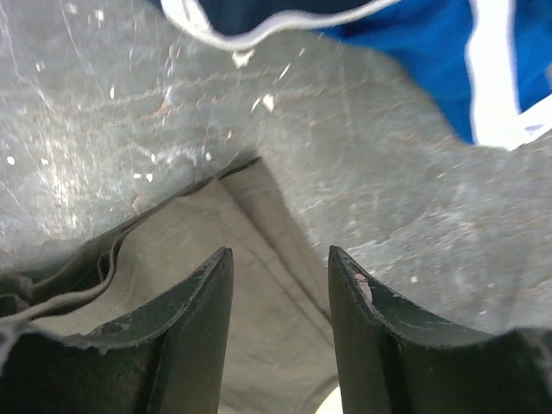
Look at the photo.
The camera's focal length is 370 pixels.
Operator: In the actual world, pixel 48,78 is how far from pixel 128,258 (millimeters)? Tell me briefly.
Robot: Pixel 128,258 lies at a distance from pixel 48,78 of about 93 millimeters.
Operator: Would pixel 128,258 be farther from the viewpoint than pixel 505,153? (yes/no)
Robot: no
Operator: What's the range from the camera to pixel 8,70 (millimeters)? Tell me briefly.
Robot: From the lens, pixel 8,70 is about 162 millimeters away.
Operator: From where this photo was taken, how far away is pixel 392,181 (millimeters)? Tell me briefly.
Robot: The distance between the lens and pixel 392,181 is 229 millimeters.
